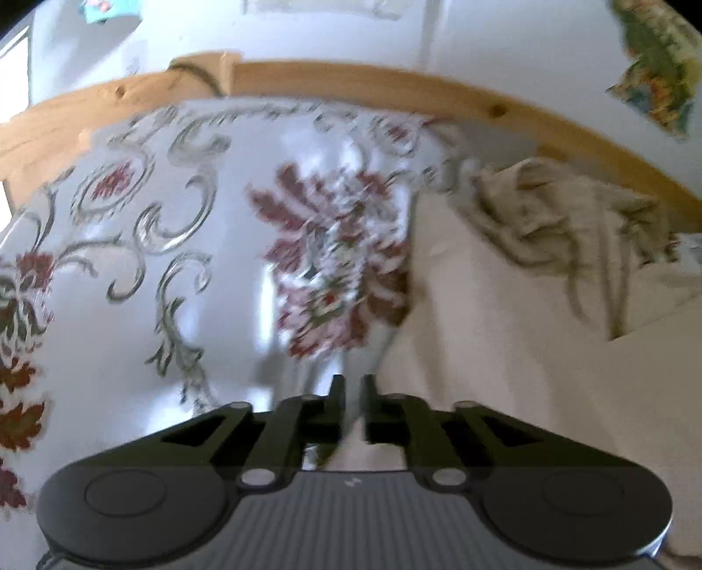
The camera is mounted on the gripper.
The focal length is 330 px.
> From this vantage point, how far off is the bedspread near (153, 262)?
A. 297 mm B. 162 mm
B. 162 mm
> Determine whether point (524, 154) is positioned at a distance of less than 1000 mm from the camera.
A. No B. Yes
B. Yes
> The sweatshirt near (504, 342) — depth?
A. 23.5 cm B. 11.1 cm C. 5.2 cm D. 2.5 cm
A. 23.5 cm
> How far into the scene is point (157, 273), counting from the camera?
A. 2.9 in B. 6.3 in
B. 6.3 in
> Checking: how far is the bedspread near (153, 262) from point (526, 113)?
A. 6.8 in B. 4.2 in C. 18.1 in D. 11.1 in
C. 18.1 in
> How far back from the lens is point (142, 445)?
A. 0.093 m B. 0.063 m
B. 0.063 m
